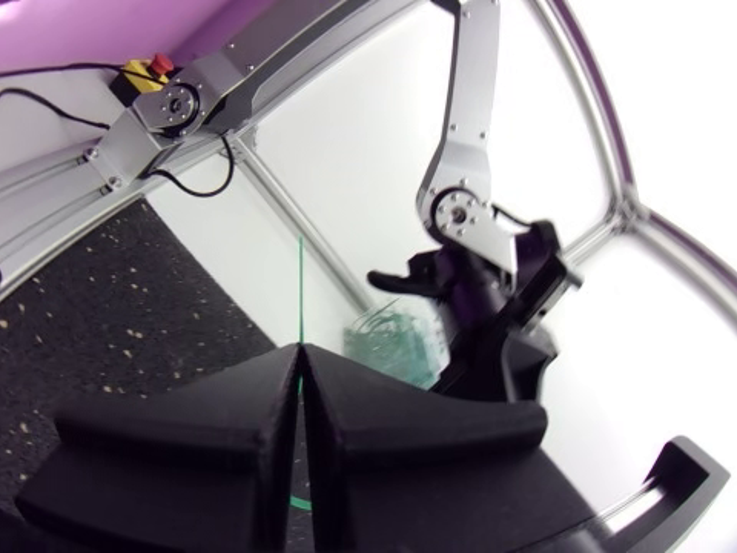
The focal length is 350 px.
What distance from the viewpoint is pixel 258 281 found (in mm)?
495

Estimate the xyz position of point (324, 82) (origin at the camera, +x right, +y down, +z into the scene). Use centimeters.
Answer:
(-7.4, -38.6, 61.6)

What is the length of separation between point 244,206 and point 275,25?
38.9cm

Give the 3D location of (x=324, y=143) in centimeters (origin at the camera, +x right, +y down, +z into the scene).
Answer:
(-8.4, -27.4, 68.1)

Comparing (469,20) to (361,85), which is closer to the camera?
(469,20)

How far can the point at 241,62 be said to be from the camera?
0.239 meters

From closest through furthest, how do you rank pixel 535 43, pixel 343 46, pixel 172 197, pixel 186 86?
1. pixel 186 86
2. pixel 172 197
3. pixel 343 46
4. pixel 535 43

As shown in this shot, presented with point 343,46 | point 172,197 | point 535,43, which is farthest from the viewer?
point 535,43

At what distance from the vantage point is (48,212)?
0.574 feet

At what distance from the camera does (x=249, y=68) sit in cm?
24.0

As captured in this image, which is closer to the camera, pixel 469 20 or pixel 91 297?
pixel 91 297

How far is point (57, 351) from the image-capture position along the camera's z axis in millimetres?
162

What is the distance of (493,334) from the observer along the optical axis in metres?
0.205

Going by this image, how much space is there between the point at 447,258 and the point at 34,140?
1.350 feet

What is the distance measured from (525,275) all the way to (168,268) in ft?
1.135

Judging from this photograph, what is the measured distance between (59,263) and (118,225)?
91 millimetres

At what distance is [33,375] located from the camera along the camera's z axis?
13.6 centimetres

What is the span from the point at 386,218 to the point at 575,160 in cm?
51.4

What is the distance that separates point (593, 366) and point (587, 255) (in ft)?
1.122

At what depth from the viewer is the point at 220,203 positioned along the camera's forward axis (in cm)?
50.6

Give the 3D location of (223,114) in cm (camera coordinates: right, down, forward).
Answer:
(-12.7, -14.8, 27.2)

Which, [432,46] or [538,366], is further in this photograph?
[432,46]

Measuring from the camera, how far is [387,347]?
0.567m
